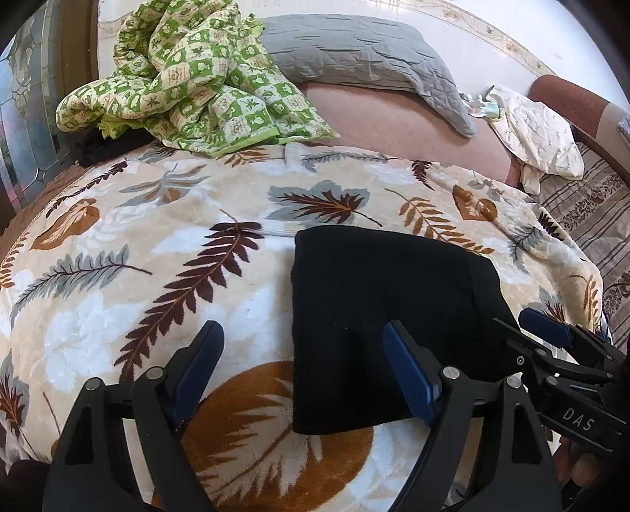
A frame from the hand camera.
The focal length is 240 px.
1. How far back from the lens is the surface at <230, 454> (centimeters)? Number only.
11.0
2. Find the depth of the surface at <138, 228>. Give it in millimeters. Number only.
235
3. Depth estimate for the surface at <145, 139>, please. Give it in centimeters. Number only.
43.4
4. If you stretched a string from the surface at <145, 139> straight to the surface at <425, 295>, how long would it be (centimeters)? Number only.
61.5
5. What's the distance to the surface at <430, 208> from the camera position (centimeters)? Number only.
34.9
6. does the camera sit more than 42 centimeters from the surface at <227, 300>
no
